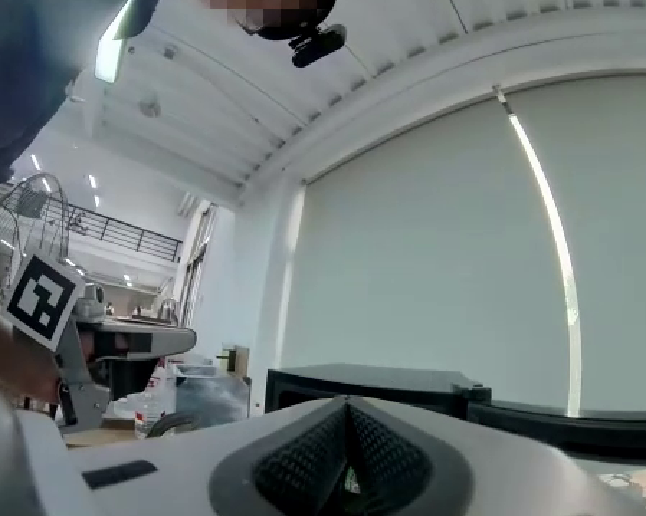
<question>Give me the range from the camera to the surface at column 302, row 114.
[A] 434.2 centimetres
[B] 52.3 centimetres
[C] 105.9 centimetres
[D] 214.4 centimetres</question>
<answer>[D] 214.4 centimetres</answer>
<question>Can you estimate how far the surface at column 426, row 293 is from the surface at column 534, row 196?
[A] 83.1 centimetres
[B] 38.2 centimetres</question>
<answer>[A] 83.1 centimetres</answer>
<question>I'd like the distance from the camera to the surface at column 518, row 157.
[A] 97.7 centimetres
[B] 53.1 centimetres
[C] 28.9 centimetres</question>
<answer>[A] 97.7 centimetres</answer>
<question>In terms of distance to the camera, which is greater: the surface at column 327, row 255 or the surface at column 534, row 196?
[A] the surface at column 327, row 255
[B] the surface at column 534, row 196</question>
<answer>[A] the surface at column 327, row 255</answer>
